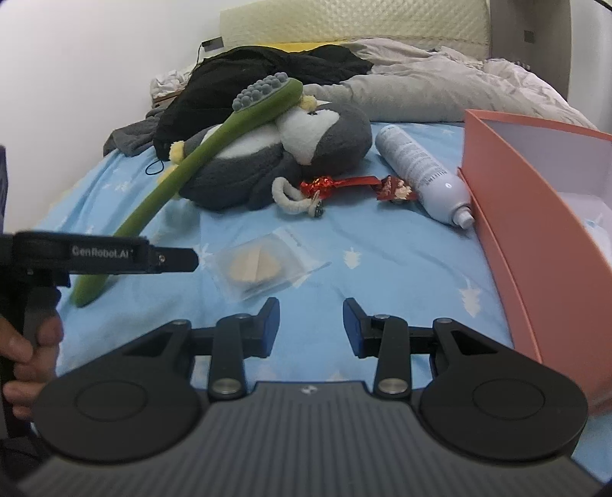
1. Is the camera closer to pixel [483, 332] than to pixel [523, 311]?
No
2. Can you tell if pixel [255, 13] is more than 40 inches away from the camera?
Yes
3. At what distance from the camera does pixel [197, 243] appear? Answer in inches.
13.5
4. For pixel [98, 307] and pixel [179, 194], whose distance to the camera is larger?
pixel [179, 194]
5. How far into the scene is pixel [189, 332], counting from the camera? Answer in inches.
3.2
